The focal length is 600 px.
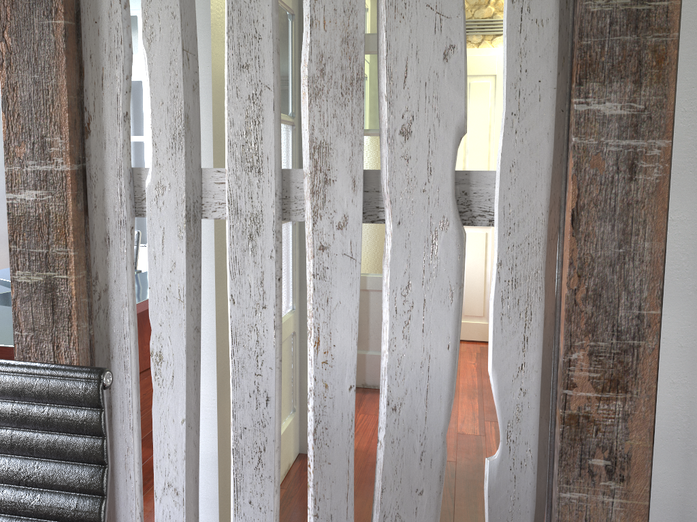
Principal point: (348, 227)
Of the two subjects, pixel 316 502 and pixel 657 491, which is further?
pixel 316 502

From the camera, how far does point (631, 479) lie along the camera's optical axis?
4.01 ft

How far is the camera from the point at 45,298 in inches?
56.9

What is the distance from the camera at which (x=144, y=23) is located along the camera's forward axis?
137 centimetres

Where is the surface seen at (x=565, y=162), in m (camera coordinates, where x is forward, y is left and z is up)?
(1.24, -0.45, 0.13)

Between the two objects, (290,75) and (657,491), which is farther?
(290,75)

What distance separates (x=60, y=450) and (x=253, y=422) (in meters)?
0.44

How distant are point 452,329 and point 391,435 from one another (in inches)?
11.2

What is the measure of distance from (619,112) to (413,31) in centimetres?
44

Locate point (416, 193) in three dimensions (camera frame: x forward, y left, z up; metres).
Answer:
(1.29, -0.15, 0.07)

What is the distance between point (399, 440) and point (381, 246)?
237 cm

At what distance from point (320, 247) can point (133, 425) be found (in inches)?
25.9

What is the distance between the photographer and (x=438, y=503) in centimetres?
135

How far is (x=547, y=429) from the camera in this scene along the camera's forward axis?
1302mm

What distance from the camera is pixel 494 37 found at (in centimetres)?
456

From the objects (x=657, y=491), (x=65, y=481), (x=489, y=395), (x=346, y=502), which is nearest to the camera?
(x=65, y=481)

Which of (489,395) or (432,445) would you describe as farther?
(489,395)

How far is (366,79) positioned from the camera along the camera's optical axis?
3.61 metres

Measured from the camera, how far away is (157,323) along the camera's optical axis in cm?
144

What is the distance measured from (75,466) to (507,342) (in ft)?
2.90

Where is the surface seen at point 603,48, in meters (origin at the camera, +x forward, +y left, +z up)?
(1.15, -0.49, 0.34)

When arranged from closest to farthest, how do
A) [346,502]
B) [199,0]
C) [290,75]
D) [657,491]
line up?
[657,491] → [346,502] → [199,0] → [290,75]

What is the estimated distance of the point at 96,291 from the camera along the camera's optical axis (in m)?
1.46
